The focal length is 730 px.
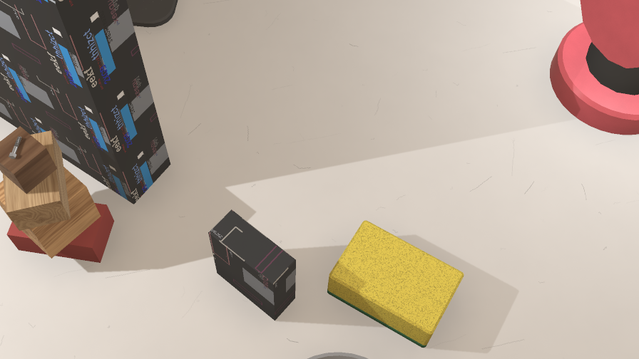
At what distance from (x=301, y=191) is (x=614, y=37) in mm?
332

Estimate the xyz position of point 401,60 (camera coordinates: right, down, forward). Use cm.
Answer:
(9.1, -13.3, 80.5)

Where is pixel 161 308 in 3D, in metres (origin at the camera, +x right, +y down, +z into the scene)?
(-0.142, 0.116, 0.651)

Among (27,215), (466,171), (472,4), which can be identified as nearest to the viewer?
(27,215)

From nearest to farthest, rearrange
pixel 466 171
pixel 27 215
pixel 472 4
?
pixel 27 215 < pixel 466 171 < pixel 472 4

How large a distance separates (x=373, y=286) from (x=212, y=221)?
17.4 centimetres

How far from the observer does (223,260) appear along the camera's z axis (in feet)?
2.043

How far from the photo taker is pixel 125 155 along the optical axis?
63.9 cm

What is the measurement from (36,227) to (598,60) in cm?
56.1

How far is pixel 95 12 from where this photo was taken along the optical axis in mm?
504

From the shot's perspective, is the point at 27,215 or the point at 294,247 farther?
the point at 294,247

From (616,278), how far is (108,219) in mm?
479

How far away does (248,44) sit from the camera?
808 mm

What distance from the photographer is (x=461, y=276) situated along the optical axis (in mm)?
634

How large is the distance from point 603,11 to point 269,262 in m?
0.394

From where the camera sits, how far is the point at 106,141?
0.609 metres

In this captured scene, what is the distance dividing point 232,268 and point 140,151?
139mm

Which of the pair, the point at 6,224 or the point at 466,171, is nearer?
the point at 6,224

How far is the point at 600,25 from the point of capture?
0.695 meters

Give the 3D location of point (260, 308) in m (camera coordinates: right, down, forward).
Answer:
(-0.053, 0.115, 0.651)

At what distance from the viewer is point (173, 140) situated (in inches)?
29.17

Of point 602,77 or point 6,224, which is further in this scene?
point 602,77

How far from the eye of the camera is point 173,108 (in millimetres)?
761
